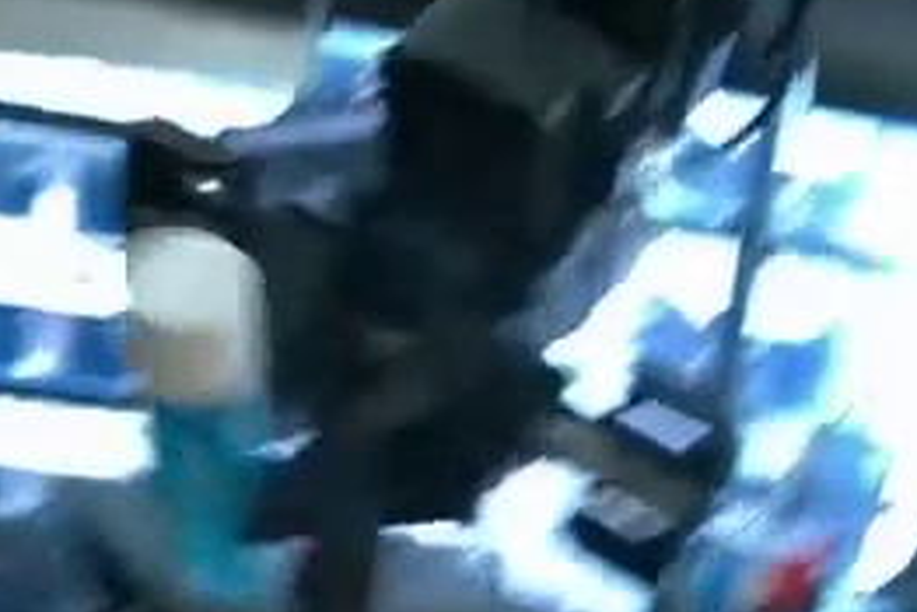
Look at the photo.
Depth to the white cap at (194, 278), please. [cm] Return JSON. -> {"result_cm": 18.6}
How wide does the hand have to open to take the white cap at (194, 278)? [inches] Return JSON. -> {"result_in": 0.9}
